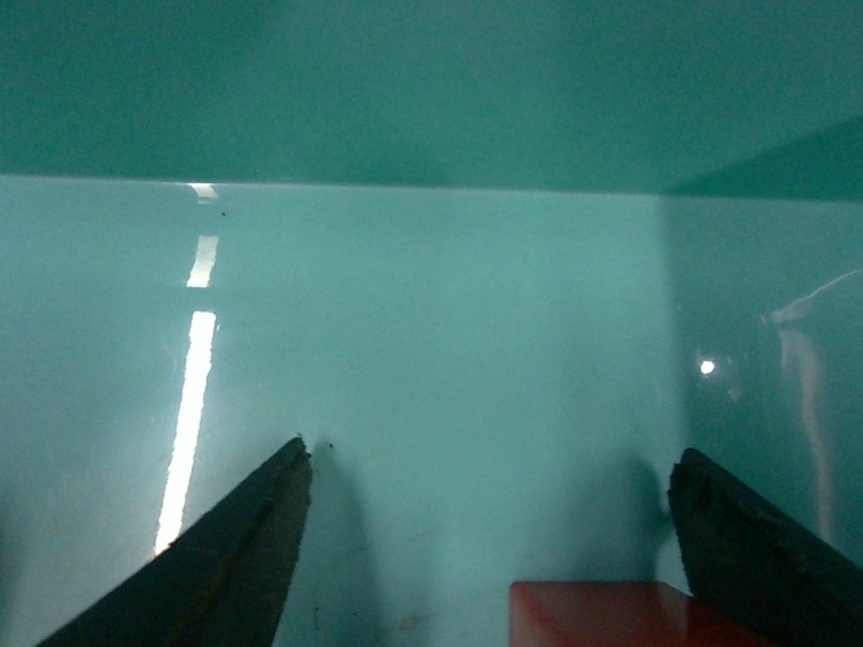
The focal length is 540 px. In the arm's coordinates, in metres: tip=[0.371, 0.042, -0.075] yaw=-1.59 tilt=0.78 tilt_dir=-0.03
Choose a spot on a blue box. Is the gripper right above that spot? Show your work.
Blue box: at (433, 310)
Spot straight below the gripper: (484, 459)
Offset right in the image ≈ -0.011 m
Offset up in the image ≈ 0.030 m
Image right, in the arm's axes = (cos(yaw), sin(yaw)) = (cos(-1.59), sin(-1.59)) = (-0.019, -1.000)
Image up, in the arm's axes = (-sin(yaw), cos(yaw)) = (1.000, -0.019)
Move = offset right · image right + offset up · image up = -0.011 · (-0.019, -1.000) + 0.030 · (1.000, -0.019) = (0.030, 0.010) m
New position = tip + move = (0.371, 0.042) + (0.030, 0.010) = (0.401, 0.052) m
Distance to move = √(0.030² + 0.010²) = 0.032 m
Lined up (within 0.02 m)? 0.032 ≥ 0.02, so no
